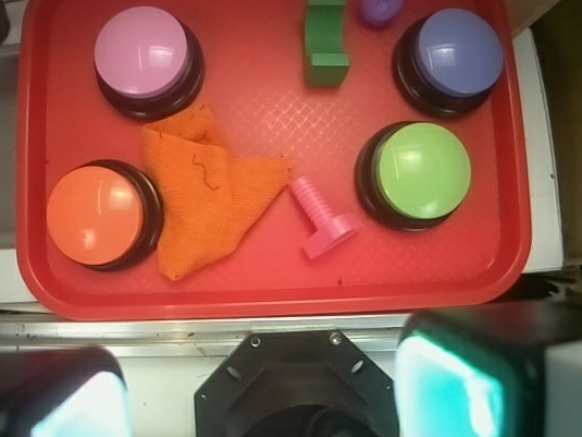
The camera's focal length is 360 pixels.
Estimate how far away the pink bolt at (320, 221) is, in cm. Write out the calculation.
True span: about 6.0 cm
Endpoints: (293, 180), (336, 245)
Apparent span = sqrt((336 - 293)^2 + (245 - 180)^2) = 78 px
Distance = focal length * true span / apparent span = 360 * 6.0 / 78 = 27.7 cm
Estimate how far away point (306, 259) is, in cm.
28.5
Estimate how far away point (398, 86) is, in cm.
28.8
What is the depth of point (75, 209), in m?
0.250
